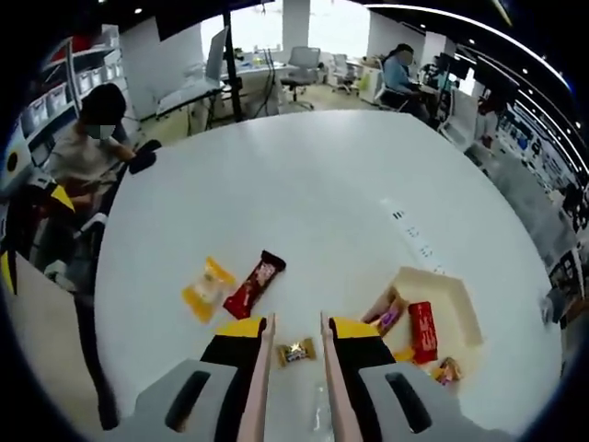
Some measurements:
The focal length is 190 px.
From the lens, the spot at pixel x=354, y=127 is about 24.0 in away.
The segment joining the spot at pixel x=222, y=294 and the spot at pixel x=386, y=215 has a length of 12.2 in.
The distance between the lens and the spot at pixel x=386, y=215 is 13.4 in.
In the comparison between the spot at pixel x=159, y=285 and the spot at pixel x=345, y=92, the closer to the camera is the spot at pixel x=159, y=285.
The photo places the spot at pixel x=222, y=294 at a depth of 9.6 in.
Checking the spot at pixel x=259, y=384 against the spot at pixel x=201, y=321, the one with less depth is the spot at pixel x=259, y=384.
